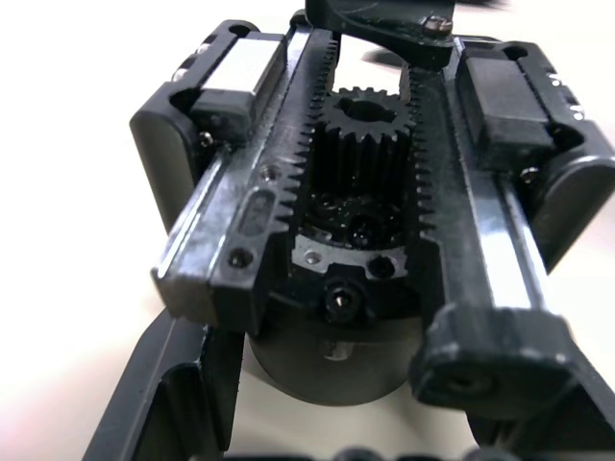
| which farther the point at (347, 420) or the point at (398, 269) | point at (347, 420) |
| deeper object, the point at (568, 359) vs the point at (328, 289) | point at (328, 289) |
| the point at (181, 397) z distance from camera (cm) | 6 |
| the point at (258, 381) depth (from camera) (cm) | 9 |
